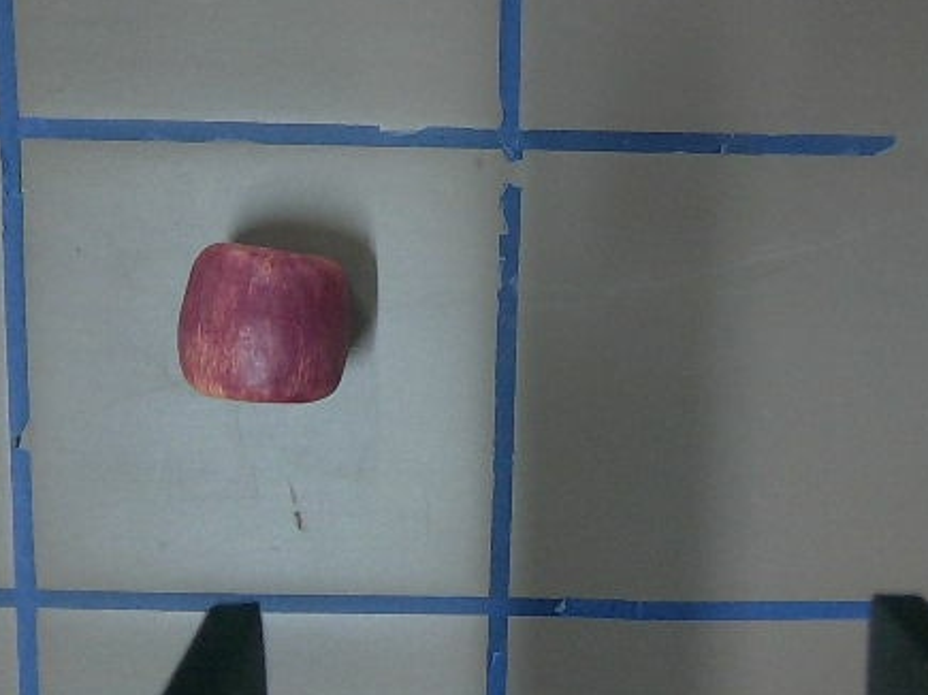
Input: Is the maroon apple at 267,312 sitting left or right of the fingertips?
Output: left
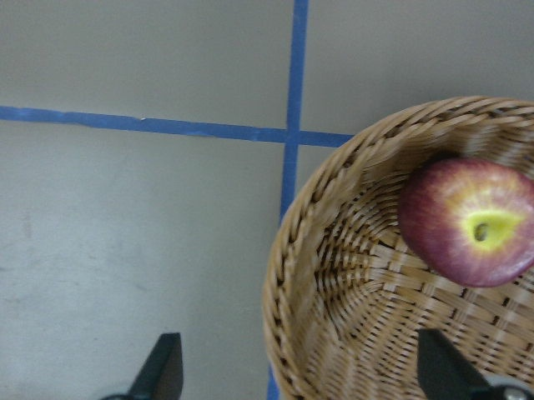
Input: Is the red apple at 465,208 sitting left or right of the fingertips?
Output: right
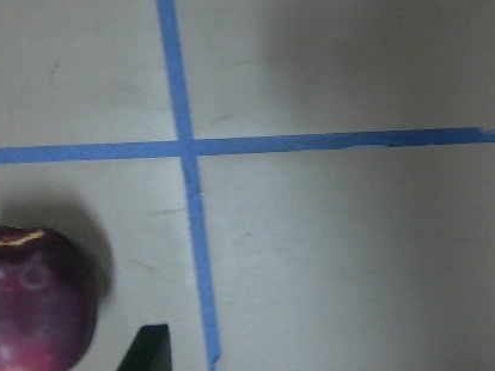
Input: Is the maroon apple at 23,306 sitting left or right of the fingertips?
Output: left
